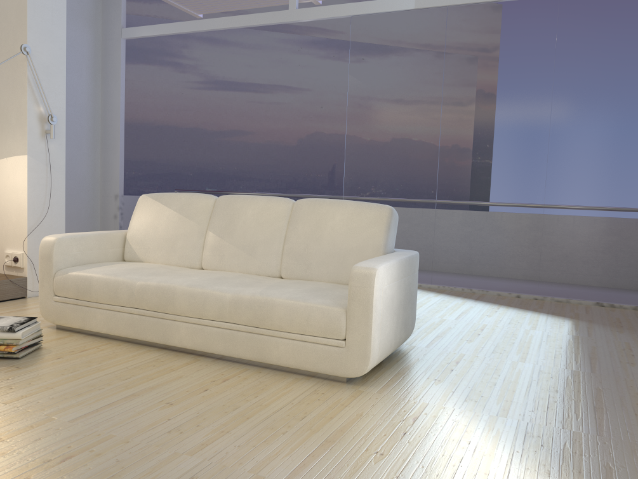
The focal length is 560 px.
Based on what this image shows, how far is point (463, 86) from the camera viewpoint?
17.8 ft

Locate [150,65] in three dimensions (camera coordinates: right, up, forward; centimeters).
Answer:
(-311, 320, 1038)

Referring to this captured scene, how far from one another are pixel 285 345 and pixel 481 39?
12.8 ft

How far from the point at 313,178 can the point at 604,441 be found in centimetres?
957

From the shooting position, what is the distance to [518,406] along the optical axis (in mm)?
2436

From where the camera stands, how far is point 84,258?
359cm

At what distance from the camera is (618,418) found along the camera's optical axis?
235 centimetres

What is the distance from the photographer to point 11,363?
274 centimetres

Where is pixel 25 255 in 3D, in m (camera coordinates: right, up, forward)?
(-2.24, -0.12, 4.29)

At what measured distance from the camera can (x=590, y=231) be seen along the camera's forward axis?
5025 mm

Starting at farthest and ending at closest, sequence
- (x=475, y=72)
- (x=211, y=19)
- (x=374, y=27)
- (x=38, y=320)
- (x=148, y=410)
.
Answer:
(x=211, y=19) → (x=374, y=27) → (x=475, y=72) → (x=38, y=320) → (x=148, y=410)

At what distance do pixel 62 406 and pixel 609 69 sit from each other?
492 centimetres

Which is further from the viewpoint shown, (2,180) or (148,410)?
(2,180)

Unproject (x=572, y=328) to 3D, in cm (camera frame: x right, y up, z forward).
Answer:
(182, -64, 404)

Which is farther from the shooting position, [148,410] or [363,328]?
[363,328]

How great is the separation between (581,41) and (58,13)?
4.39 m

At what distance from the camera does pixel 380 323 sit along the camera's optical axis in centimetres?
265

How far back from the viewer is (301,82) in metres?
11.2

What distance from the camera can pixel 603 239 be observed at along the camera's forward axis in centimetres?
498

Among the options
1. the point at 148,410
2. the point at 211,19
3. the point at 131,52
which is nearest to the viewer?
the point at 148,410

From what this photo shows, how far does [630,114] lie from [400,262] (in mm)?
3219

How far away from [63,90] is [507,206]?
4.00 metres
